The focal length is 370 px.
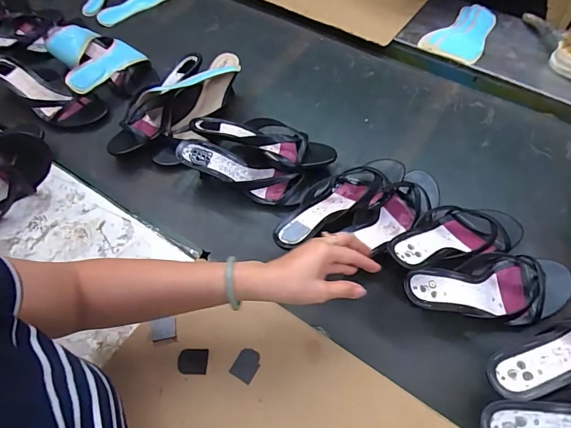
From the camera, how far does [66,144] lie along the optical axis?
0.703 m

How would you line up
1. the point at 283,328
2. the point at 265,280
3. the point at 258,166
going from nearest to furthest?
the point at 265,280
the point at 283,328
the point at 258,166

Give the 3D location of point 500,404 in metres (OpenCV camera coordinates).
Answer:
(0.240, 0.213, 0.417)

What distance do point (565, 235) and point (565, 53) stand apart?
0.406 metres

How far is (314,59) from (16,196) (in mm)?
620

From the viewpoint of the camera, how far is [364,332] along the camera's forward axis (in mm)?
538

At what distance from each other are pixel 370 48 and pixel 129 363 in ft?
2.464

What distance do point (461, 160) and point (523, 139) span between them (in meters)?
0.140

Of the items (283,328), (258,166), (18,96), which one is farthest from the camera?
(18,96)

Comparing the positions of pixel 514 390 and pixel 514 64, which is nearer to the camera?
pixel 514 390

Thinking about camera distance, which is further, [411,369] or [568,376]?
[411,369]

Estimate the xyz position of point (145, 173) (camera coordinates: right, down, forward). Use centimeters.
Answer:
(-25.2, -7.4, 67.5)

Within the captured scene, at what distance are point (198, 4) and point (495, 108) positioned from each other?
28.89 inches

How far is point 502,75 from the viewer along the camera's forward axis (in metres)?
0.752

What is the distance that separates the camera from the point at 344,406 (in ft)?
1.466

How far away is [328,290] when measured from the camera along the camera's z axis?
1.333 ft

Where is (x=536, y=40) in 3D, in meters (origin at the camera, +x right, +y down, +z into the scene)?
(0.537, -0.371, 0.801)

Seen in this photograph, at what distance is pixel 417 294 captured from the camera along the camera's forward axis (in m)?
0.484

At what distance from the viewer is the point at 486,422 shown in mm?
415

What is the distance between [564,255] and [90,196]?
29.82 inches

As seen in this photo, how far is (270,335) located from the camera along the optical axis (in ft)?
1.605

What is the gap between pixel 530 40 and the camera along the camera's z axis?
2.635 ft

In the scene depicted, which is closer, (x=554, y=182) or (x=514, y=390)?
(x=514, y=390)
